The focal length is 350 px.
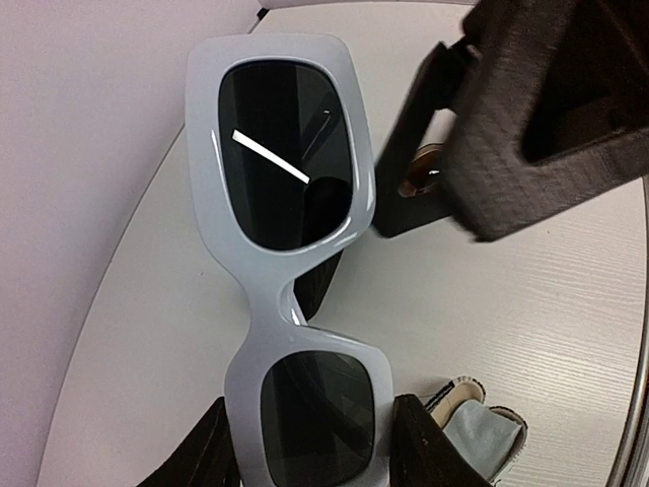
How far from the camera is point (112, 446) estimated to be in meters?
0.357

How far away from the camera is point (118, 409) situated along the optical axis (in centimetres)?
37.8

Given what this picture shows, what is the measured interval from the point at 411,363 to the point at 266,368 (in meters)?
0.260

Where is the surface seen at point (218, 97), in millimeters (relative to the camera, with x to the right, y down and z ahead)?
(-24, -35, 80)

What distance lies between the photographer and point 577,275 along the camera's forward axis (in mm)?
278

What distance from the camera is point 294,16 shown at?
0.627 m

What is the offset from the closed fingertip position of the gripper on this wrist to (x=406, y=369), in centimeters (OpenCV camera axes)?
(8.6, 7.1, 20.9)

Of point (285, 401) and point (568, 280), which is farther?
point (568, 280)

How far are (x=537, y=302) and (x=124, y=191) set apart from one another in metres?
0.599

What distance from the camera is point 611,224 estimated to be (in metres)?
0.280

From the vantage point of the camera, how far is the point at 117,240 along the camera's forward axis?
1.702ft

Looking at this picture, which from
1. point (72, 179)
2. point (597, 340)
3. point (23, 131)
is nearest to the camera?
point (597, 340)

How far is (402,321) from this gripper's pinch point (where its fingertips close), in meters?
0.246

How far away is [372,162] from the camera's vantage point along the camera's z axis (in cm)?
8.5

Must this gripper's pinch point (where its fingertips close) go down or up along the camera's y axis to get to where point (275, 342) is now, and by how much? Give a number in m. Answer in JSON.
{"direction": "up", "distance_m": 0.028}

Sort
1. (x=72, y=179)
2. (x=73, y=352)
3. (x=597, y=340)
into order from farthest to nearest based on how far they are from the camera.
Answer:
(x=73, y=352), (x=72, y=179), (x=597, y=340)

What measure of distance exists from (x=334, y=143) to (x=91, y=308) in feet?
1.784

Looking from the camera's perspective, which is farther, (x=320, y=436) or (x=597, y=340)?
(x=597, y=340)

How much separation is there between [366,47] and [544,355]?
0.508 m

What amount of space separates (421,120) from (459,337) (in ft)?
0.822

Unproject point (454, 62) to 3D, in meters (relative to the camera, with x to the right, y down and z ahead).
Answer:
(0.054, -0.068, 0.115)

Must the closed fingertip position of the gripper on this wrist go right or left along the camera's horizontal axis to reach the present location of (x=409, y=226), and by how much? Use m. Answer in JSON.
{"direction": "right", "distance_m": 0.030}

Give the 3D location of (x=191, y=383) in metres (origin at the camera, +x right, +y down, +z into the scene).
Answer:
(-0.145, 0.170, 0.363)

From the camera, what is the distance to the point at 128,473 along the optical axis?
0.335 meters

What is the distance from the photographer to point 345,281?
35.8 cm

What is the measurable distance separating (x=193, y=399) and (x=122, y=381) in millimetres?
129

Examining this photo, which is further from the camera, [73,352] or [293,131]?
[73,352]
